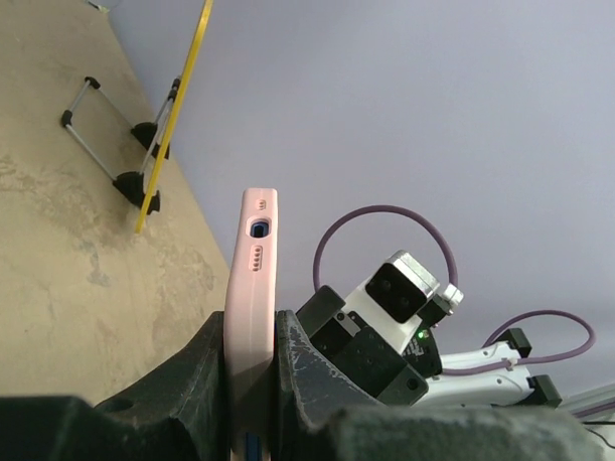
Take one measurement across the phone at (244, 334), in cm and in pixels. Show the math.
Real size ≈ 1.2 cm
Endpoints: (223, 334), (274, 335)
Size in the image = sqrt((274 - 223)^2 + (335 - 334)^2) = 51 px
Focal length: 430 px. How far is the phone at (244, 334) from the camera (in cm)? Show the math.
Depth = focal length * real size / size in the image = 430 * 1.2 / 51 = 10.1 cm
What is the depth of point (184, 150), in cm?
84.4
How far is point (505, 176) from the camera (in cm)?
72.0
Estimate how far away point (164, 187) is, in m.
0.716
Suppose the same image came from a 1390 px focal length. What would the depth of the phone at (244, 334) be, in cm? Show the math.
Depth = focal length * real size / size in the image = 1390 * 1.2 / 51 = 32.7 cm
